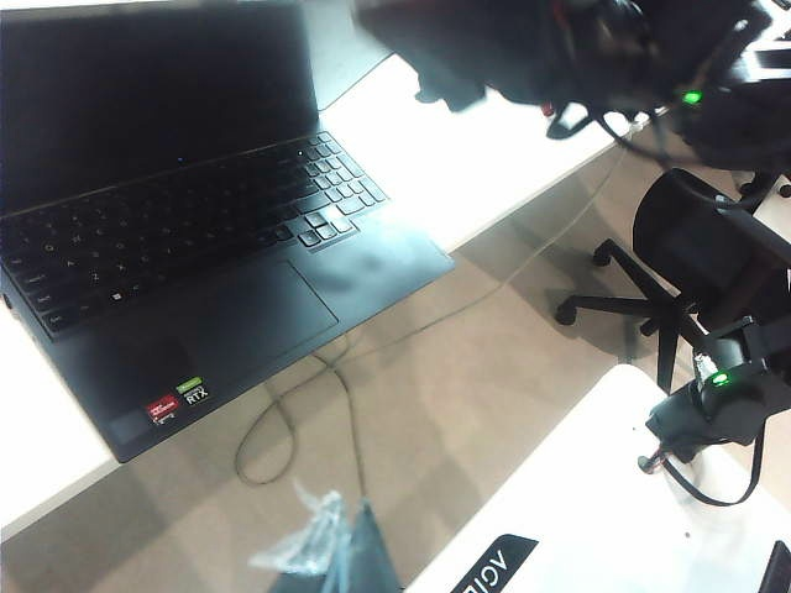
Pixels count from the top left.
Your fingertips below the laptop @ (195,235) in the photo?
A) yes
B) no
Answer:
A
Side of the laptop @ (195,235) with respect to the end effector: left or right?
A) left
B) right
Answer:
A
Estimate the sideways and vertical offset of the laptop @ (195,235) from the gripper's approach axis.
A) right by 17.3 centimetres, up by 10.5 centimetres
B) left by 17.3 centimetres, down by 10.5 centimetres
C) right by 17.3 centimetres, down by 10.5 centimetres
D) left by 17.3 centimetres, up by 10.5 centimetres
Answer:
B
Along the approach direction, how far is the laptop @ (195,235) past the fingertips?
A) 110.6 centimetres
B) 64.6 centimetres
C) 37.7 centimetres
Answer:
C
